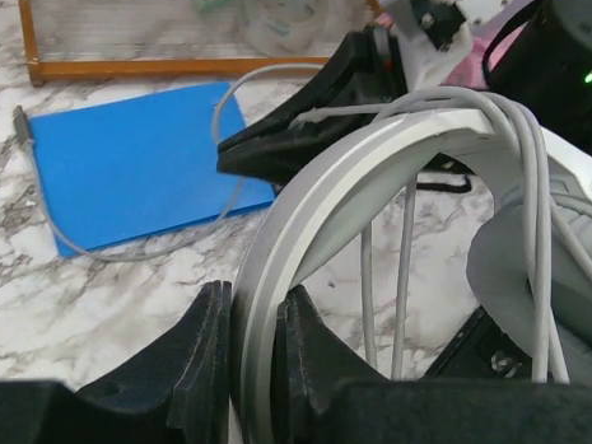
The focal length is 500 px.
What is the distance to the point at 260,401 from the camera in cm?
11.9

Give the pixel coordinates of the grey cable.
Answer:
(408, 253)

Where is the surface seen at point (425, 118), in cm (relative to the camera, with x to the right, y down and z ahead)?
(3.7, -3.0, 14.5)

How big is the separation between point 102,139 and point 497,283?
1.435ft

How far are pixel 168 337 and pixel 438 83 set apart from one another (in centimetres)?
21.1

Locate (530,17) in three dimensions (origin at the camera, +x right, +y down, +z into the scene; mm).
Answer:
(122, -107, 263)

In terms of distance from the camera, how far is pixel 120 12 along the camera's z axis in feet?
2.000

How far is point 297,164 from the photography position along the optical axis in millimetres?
328

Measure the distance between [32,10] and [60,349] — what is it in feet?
1.294

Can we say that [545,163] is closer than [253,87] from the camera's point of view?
Yes

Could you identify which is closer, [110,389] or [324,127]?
[110,389]

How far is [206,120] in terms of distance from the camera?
1.852 ft

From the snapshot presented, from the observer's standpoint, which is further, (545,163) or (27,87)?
(27,87)

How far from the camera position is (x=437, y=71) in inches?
9.95

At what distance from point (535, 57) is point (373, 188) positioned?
16.4 centimetres

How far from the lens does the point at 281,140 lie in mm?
310

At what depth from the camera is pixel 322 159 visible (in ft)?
0.462

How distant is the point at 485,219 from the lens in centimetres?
66.8
